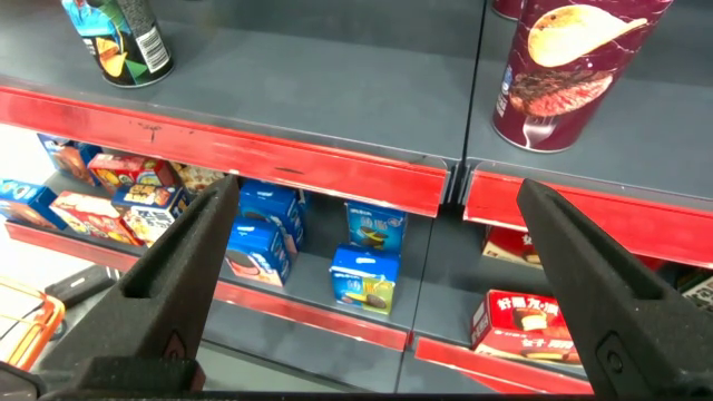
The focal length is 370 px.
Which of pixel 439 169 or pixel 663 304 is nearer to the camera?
pixel 663 304

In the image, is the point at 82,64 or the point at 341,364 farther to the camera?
the point at 341,364

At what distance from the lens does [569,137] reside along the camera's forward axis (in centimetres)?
26.0

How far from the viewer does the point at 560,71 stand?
225mm

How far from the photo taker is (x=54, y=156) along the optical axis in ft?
2.402

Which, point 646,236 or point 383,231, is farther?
point 383,231

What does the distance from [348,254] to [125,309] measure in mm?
449

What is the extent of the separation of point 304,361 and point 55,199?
60.7 cm

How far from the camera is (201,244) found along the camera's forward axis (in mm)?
93

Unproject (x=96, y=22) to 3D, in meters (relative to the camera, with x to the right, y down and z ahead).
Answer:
(-0.217, -0.149, 0.304)

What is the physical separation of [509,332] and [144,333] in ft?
1.594

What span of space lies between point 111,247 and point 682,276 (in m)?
0.941

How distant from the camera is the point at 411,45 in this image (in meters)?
0.380

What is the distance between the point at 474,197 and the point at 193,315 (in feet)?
0.739

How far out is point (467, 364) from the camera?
1.823 feet

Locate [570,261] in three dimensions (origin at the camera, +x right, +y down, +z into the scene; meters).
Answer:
(0.055, 0.016, 0.094)

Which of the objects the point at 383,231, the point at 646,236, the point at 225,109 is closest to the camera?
the point at 646,236

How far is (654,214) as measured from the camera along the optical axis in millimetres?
244

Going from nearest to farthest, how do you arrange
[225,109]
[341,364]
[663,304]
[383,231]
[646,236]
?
[663,304], [646,236], [225,109], [383,231], [341,364]

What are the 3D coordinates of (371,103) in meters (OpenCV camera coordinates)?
(0.013, -0.086, 0.321)

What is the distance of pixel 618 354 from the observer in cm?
7.7

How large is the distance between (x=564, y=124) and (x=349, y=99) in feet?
0.560

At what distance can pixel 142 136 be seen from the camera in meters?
0.323
